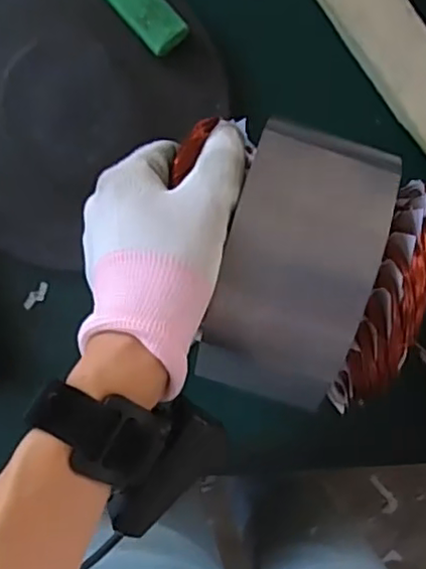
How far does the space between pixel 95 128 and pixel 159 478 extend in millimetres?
239

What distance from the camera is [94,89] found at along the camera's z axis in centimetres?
43.7

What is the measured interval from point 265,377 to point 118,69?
0.724 feet

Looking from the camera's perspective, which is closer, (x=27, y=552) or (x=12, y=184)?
(x=27, y=552)

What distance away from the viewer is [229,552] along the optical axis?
57.2 centimetres

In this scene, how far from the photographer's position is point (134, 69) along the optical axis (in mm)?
429

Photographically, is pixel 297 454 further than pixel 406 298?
Yes

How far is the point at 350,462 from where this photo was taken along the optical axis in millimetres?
571

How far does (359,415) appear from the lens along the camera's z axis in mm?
571

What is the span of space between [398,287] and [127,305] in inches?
5.19

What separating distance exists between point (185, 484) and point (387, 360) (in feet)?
0.397

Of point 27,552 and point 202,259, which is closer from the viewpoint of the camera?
point 27,552

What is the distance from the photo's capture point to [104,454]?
10.17 inches

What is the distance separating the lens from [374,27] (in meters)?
0.410

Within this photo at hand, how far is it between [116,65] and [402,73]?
7.06 inches

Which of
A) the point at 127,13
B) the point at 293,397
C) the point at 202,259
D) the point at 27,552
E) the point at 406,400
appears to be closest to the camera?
the point at 27,552

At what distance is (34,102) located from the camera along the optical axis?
0.446 metres

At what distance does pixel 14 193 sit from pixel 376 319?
0.859 ft

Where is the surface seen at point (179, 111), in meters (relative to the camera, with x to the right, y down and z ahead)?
(-0.019, -0.108, 0.429)

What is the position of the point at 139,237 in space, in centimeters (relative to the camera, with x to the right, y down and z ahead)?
(-3.2, -2.0, 29.5)

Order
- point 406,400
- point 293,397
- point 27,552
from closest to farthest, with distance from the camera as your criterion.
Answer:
point 27,552 → point 293,397 → point 406,400

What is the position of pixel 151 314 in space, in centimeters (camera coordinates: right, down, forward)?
(-2.6, 1.4, 27.8)

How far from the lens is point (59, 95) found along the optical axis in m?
0.442
